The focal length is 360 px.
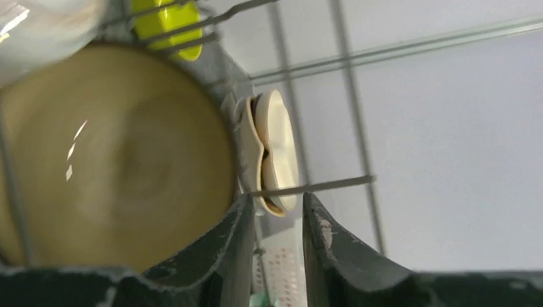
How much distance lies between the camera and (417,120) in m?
0.848

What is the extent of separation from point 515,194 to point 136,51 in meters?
0.857

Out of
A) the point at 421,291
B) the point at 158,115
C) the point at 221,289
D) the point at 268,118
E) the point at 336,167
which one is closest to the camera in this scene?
the point at 421,291

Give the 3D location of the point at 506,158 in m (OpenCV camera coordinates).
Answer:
(0.529, 0.011, 0.788)

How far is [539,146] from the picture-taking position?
0.775m

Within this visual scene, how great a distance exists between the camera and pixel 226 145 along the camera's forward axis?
0.205m

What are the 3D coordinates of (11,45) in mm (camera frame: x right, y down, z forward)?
(-63, -26, 89)

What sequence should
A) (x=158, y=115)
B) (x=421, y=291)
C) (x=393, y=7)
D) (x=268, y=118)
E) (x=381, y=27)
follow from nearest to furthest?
(x=421, y=291), (x=158, y=115), (x=268, y=118), (x=393, y=7), (x=381, y=27)

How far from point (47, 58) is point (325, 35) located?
0.750m

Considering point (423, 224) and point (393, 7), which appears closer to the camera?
point (393, 7)

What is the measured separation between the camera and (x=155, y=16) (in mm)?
424

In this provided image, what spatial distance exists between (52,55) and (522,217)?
0.918 metres

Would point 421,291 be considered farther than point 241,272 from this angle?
No

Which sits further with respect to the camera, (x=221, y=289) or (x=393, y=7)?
(x=393, y=7)

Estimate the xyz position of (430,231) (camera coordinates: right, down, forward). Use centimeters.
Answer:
(36.4, 17.9, 80.7)

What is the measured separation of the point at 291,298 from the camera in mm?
619

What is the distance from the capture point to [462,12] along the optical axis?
30.16 inches

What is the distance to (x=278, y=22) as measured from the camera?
2.344ft

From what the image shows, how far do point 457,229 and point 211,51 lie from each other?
651 millimetres

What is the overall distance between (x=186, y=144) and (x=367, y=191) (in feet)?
2.302

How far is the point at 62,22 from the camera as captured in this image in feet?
0.347

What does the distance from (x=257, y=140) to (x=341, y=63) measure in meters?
0.484

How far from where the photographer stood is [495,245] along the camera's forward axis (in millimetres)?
770
